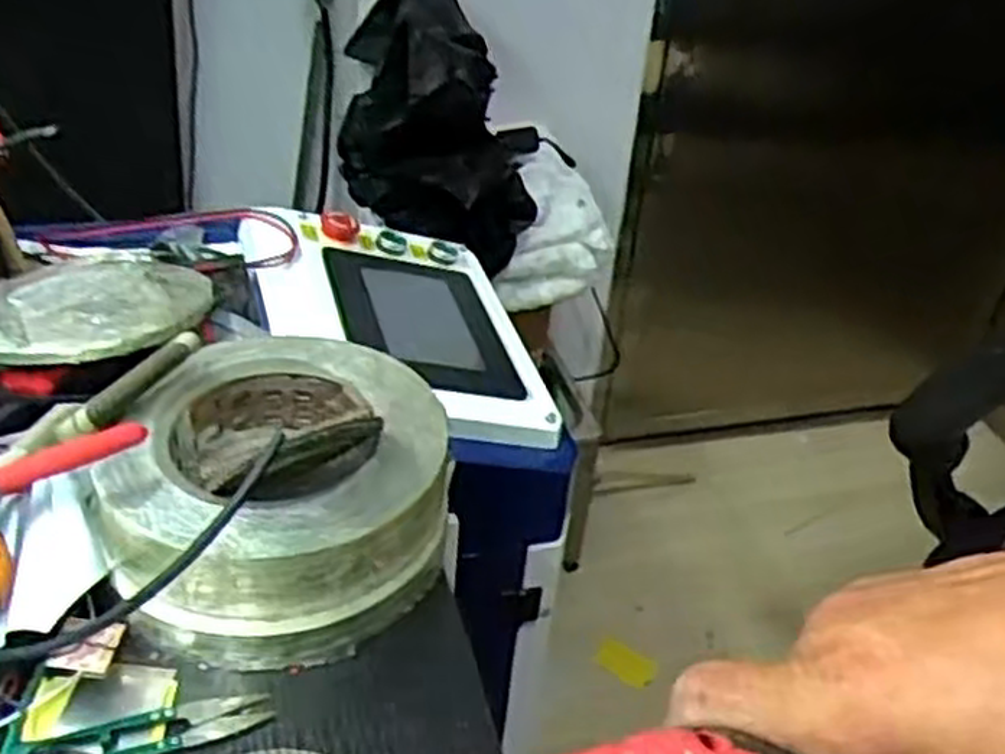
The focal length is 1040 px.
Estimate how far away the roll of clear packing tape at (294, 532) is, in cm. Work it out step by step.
Edges: (88, 503), (447, 503)
Actual size ≈ 20.3 cm
Size in pixels = 447 - 88 = 359 px
Distance from the camera = focal length × actual size / size in pixels = 1040 × 20.3 / 359 = 58.8 cm
